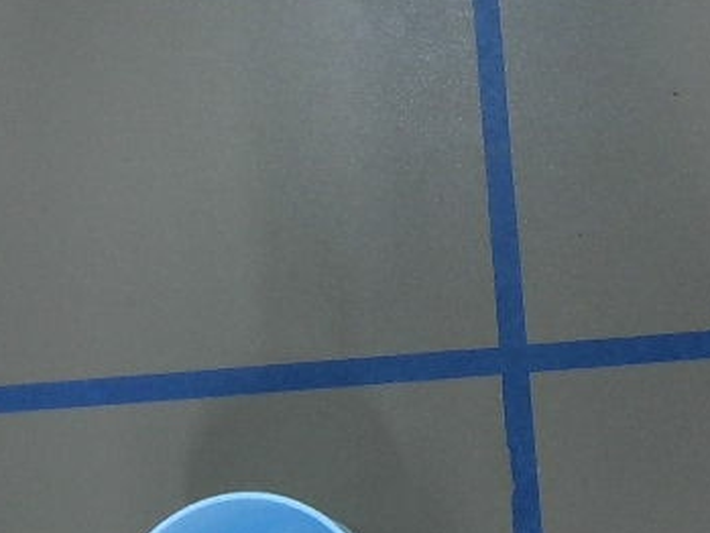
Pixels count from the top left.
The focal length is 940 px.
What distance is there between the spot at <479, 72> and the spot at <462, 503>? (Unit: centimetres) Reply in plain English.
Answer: About 15.9cm, straight-line.
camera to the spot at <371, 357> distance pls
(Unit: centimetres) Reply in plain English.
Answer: 33.9cm or so.
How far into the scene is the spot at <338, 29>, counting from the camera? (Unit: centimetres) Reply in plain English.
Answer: Approximately 36.5cm.
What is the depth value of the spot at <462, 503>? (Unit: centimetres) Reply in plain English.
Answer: Maybe 32.5cm.
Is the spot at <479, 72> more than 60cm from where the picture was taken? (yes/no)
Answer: No.
